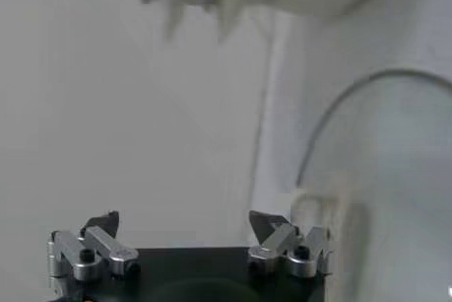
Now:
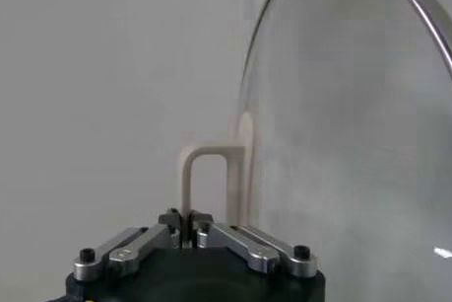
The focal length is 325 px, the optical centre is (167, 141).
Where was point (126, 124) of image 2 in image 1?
[150, 155]
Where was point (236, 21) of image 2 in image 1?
[258, 82]
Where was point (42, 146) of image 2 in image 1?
[75, 162]
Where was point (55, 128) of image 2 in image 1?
[89, 149]
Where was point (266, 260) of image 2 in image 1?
moved
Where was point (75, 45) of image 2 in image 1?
[118, 82]
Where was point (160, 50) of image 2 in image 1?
[189, 97]
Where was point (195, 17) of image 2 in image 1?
[223, 74]
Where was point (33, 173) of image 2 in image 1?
[63, 184]
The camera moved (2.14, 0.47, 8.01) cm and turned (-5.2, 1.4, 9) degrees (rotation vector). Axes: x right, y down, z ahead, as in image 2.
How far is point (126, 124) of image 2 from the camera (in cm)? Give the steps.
Same point in image 1: (150, 155)
Lens distortion: small
Corrected for the turn = (150, 155) rotated by (5.2, -1.4, -9) degrees = (142, 129)
Shift in x = 142 - 126 = 16 px
Pixels from centre = 142 - 167 = -25 px
Depth = (focal length × move right - pixels from centre × move ahead) / shift = (325 × 2.14 - (-25) × 8.01) / 16 = (695.5 - (-200.25)) / 16 = 895.75 / 16 = 56.0 cm
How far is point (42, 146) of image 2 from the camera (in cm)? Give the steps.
Same point in image 1: (75, 162)
Lens distortion: small
Corrected for the turn = (75, 162) rotated by (5.2, -1.4, -9) degrees = (69, 147)
Shift in x = 69 - 42 = 27 px
Pixels from centre = 69 - 167 = -98 px
Depth = (focal length × move right - pixels from centre × move ahead) / shift = (325 × 2.14 - (-98) × 8.01) / 27 = (695.5 - (-784.98)) / 27 = 1480.48 / 27 = 54.8 cm
